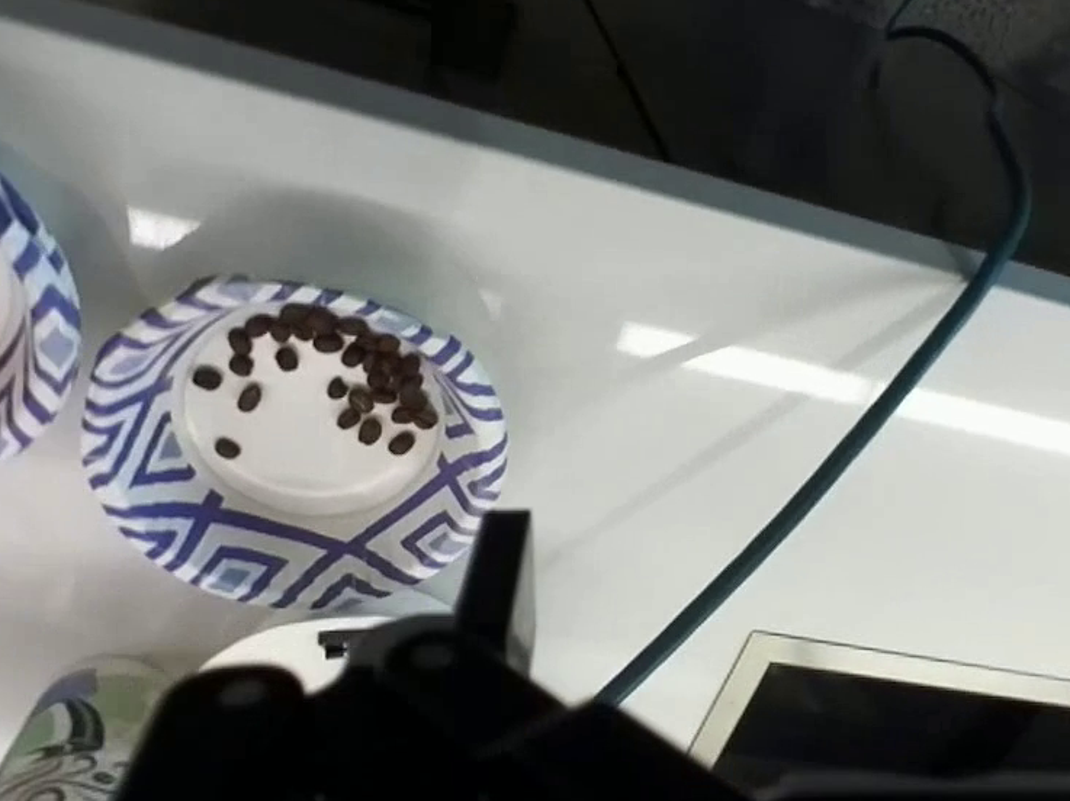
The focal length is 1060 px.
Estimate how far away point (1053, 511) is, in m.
0.502
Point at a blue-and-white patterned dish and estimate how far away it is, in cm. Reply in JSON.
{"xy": [259, 556], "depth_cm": 43.0}
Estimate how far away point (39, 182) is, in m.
0.358
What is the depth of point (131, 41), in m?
0.347
